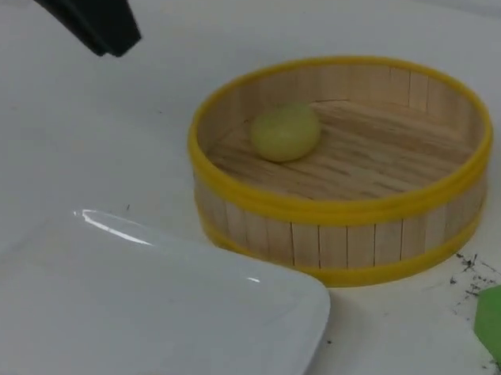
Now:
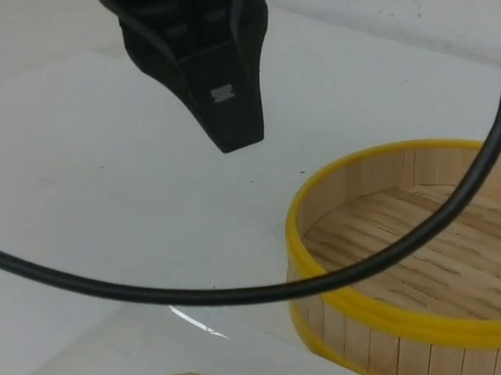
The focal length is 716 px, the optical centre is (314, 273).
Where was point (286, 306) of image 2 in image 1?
[197, 215]
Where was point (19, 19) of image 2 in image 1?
out of view
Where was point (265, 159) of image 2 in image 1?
[173, 92]
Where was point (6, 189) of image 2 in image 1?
out of view
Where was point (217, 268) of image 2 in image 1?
[132, 190]
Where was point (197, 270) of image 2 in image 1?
[114, 193]
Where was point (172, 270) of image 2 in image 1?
[91, 195]
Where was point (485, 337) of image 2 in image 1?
[362, 214]
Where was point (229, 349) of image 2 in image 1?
[146, 253]
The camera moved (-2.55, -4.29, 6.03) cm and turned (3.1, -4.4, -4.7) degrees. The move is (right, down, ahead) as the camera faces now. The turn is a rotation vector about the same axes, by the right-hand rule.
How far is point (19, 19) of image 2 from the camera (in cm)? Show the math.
Match in image 1: out of view, so can't triangulate
Depth ≈ 109.3 cm
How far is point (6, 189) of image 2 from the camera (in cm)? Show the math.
Match in image 1: out of view, so can't triangulate
Depth ≈ 67.2 cm
